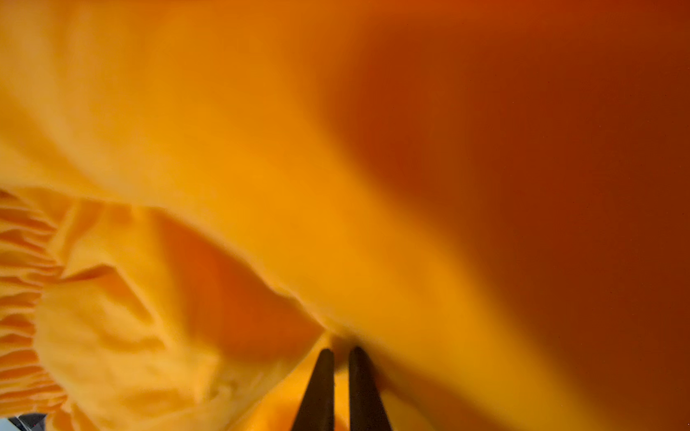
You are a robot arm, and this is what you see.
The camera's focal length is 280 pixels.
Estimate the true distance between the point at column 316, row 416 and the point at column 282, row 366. About 1.4 inches.
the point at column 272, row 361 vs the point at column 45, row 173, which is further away The point at column 272, row 361.
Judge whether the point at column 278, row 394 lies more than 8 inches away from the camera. No.
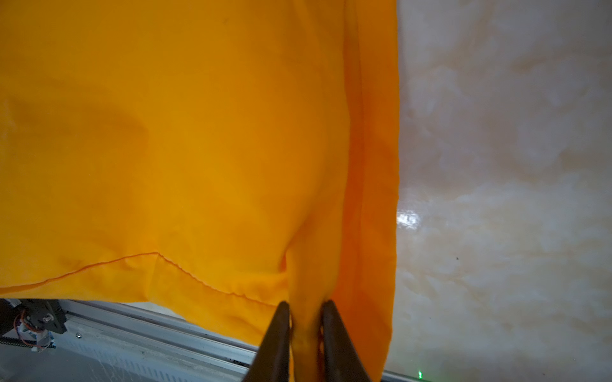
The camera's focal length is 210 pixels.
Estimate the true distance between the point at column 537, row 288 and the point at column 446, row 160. About 4.2 inches.
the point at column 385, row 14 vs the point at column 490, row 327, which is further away The point at column 490, row 327.
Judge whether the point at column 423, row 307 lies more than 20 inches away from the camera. No.
